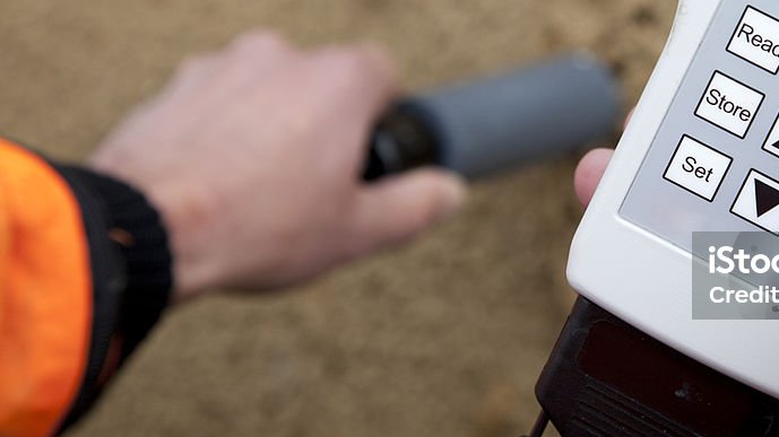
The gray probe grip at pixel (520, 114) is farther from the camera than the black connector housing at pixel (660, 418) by 10.6 inches.
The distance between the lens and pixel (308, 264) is 24.4 inches.
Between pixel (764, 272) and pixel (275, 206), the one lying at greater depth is pixel (275, 206).
